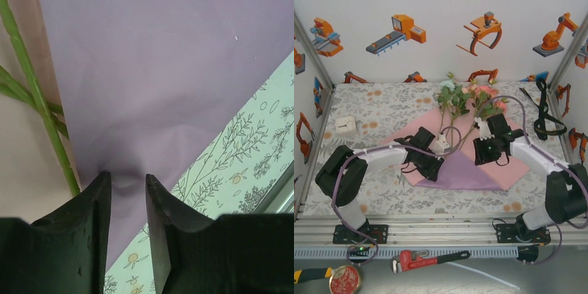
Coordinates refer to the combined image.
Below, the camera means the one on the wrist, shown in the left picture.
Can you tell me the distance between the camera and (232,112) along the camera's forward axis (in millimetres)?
178

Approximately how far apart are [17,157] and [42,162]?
14 millimetres

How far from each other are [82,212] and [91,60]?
0.265ft

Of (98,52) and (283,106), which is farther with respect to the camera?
(283,106)

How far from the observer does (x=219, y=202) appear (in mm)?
209

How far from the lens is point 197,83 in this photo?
0.155 metres

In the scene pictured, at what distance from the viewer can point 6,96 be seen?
11.6 centimetres

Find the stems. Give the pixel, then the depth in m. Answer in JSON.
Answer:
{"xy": [37, 99], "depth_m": 0.119}

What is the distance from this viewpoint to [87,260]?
68mm

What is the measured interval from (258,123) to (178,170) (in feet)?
0.244

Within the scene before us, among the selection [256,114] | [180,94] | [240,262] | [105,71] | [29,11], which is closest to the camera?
[240,262]

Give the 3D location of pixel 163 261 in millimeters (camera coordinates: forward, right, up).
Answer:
(71, 5, -34)

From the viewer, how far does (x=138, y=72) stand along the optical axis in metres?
0.138

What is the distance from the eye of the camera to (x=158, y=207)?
0.300 feet

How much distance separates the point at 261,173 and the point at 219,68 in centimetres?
10.8

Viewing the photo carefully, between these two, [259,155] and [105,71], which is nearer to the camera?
[105,71]

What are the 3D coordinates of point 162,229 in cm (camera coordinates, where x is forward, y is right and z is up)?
(7.3, 0.4, -2.5)

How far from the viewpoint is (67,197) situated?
15.0 centimetres
